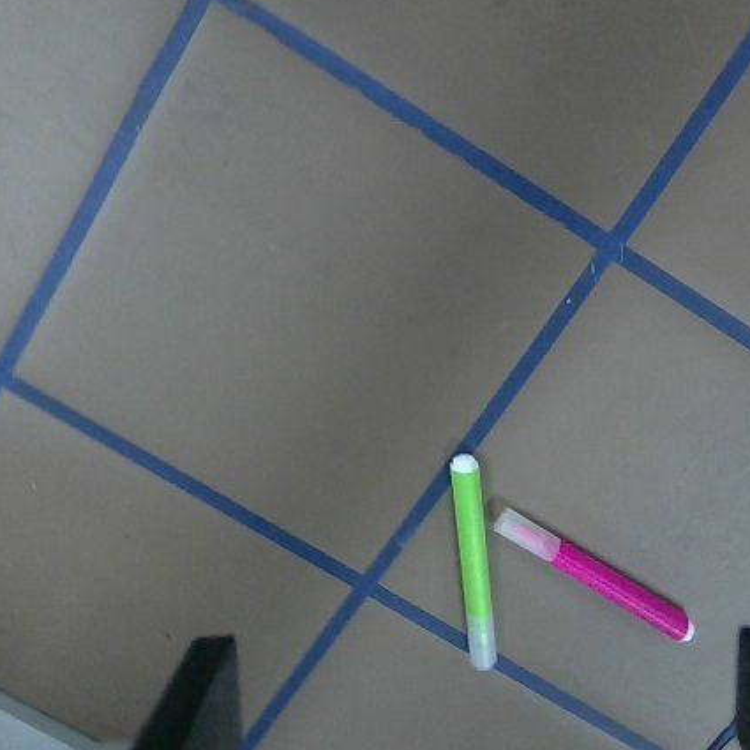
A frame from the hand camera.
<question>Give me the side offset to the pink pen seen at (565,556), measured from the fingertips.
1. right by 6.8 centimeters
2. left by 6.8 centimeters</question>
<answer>1. right by 6.8 centimeters</answer>
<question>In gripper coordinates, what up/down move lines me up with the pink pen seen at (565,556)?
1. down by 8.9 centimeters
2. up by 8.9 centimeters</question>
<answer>1. down by 8.9 centimeters</answer>
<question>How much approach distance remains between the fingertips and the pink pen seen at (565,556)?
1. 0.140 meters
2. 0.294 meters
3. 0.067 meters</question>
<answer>2. 0.294 meters</answer>
